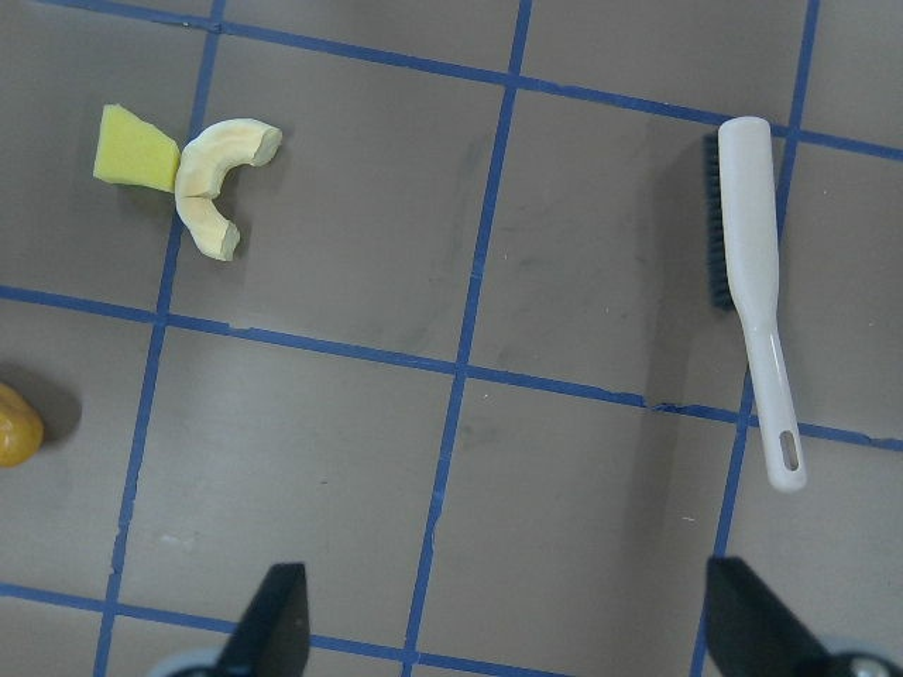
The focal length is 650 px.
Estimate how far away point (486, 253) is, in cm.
53.4
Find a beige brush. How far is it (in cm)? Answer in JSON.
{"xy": [755, 284], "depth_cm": 49.3}
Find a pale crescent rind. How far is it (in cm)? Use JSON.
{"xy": [219, 177], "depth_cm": 51.0}
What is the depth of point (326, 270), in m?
0.531
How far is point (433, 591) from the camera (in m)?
0.537
